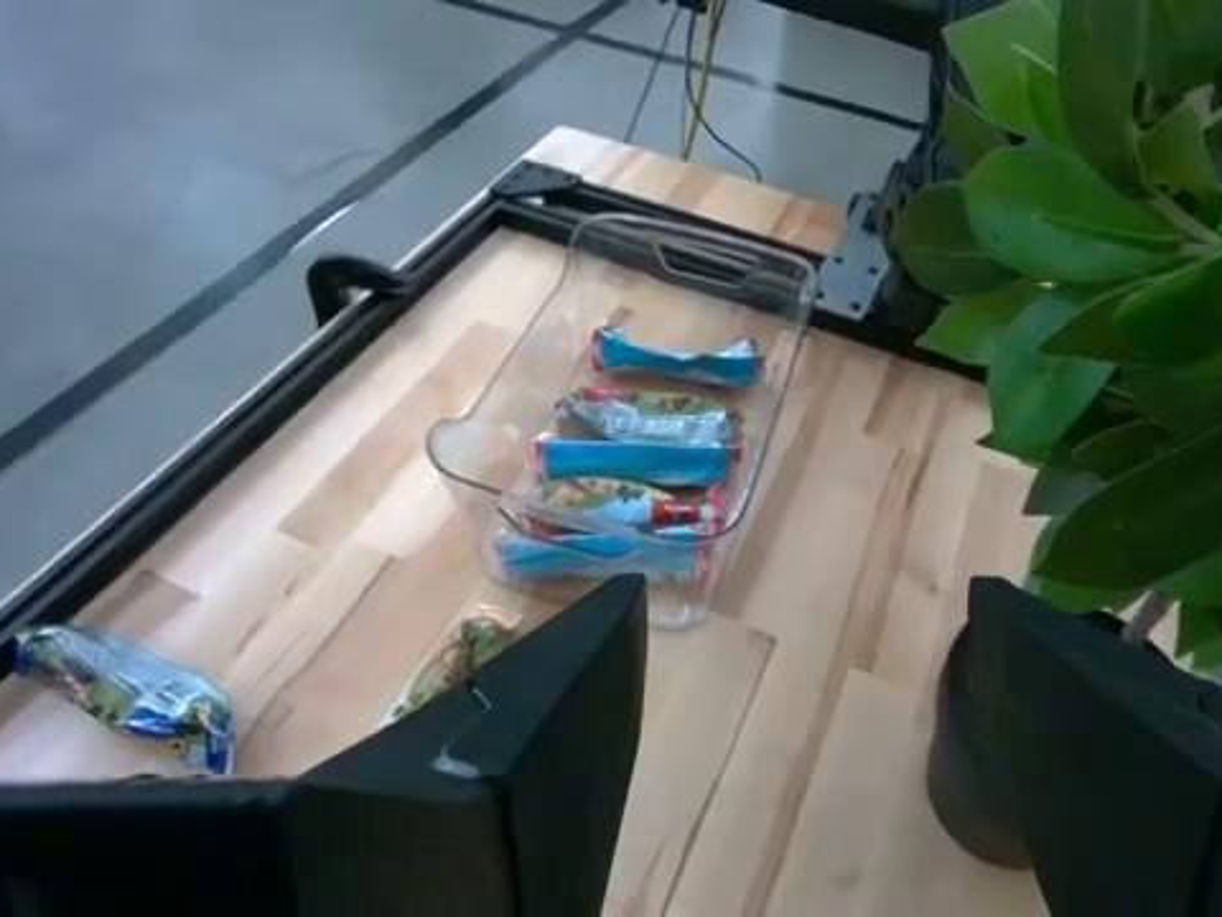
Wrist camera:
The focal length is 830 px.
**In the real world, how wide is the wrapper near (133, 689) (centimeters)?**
Approx. 3.9 cm.

